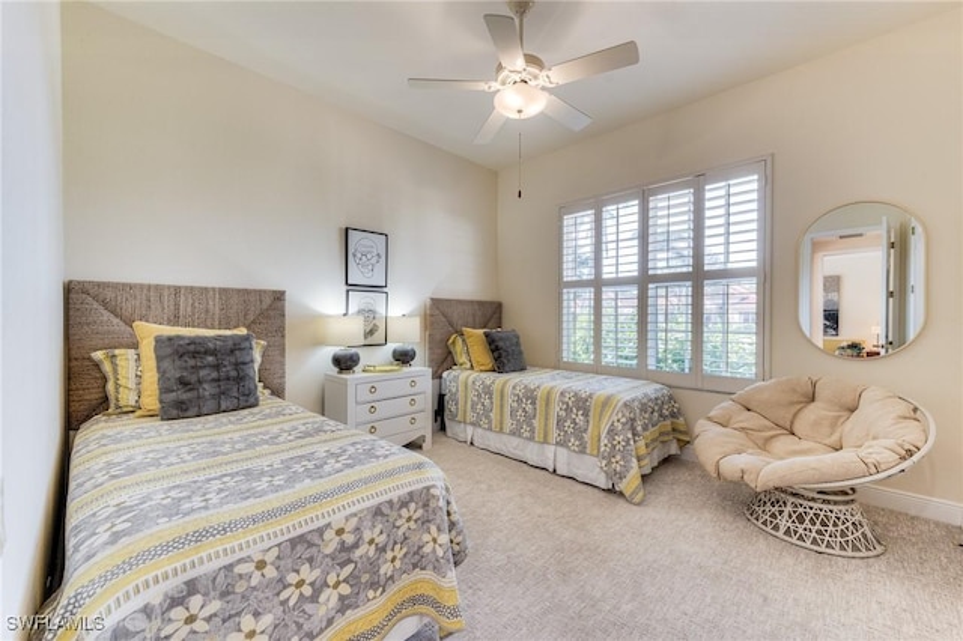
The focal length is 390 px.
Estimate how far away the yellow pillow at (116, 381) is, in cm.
203.5
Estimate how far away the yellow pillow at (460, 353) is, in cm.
393.5
